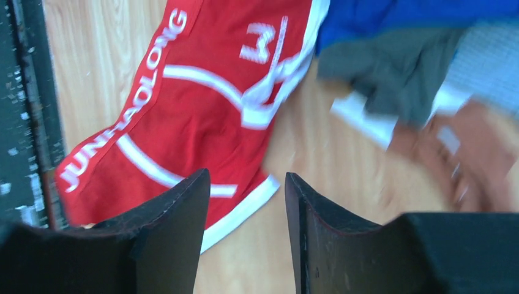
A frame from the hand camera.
forward gripper travel left to the grey garment at (392, 64) = 13.3 cm
the grey garment at (392, 64) side-to-side offset from the fingertips = 13.2 cm right
the brown garment at (456, 146) L/R of the fingertips = Right
